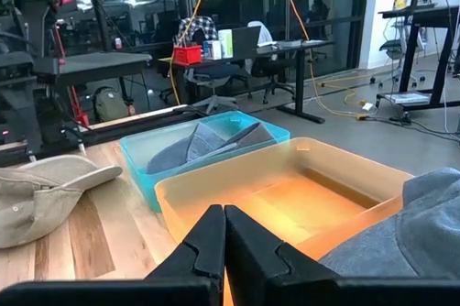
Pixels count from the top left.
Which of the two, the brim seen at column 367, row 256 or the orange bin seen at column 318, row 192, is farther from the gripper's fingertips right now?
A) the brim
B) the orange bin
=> B
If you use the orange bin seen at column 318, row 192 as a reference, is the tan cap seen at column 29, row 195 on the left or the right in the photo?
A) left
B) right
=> A
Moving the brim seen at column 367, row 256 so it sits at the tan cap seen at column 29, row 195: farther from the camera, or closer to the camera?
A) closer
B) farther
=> B
